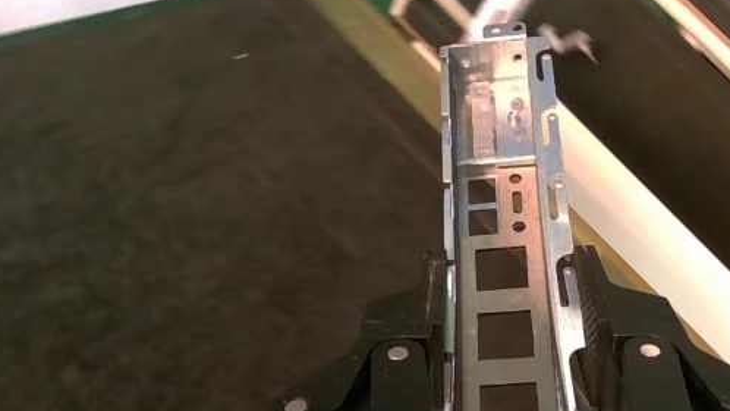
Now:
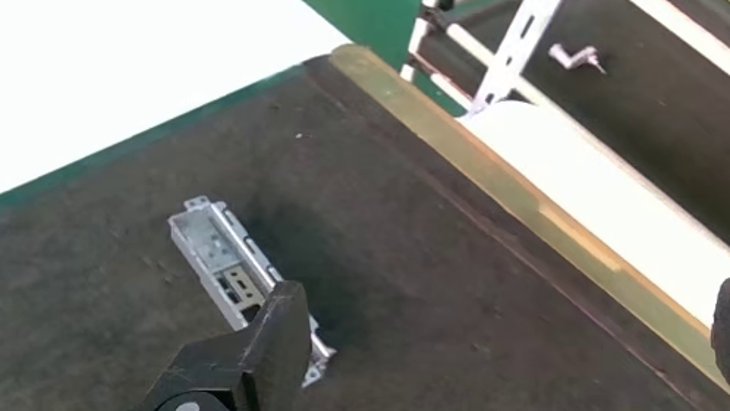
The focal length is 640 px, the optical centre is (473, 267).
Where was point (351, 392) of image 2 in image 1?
[263, 363]
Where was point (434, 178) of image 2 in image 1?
[398, 126]
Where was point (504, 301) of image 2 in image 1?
hidden
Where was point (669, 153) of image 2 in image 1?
[653, 152]
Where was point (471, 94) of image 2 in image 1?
hidden
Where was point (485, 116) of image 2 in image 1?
hidden
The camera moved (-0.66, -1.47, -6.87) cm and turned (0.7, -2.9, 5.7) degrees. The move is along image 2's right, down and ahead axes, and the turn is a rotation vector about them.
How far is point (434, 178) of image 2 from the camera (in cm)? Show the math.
Same point in image 1: (398, 126)
Lens distortion: small
Corrected for the turn = (398, 126) rotated by (-0.7, 2.9, -5.7) degrees = (418, 141)
Disparity in y = 141 - 178 = -37 px
Pixels from centre = 141 - 267 = -126 px
Depth = (focal length * move down - pixels from centre * move ahead) / disparity = (640 * (-1.47) - (-126) * (-6.87)) / (-37) = (-940.8 - 865.62) / (-37) = -1806.42 / (-37) = 48.8 cm
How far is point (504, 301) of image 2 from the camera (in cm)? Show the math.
Same point in image 1: hidden, so can't triangulate
Depth: about 45.4 cm
